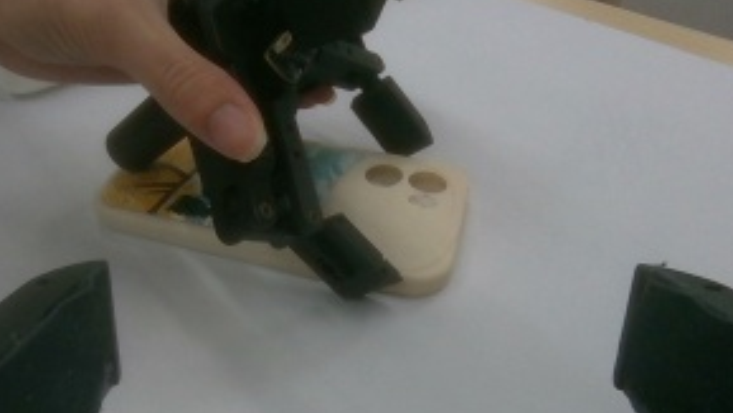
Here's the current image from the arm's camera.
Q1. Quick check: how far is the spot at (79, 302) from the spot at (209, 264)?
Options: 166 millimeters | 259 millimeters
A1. 166 millimeters

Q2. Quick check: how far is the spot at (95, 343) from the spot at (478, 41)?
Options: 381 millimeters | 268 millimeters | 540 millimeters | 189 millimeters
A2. 381 millimeters

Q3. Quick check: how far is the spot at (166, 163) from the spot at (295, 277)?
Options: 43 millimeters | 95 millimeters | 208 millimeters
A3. 95 millimeters

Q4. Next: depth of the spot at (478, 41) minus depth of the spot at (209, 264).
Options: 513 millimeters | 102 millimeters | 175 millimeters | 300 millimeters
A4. 175 millimeters

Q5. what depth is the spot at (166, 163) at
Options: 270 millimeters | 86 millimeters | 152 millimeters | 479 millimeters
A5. 270 millimeters

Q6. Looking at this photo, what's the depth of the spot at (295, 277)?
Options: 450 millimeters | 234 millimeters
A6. 234 millimeters

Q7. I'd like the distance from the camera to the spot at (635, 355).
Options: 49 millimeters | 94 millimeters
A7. 94 millimeters

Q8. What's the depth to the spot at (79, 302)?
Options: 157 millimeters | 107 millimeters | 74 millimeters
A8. 74 millimeters

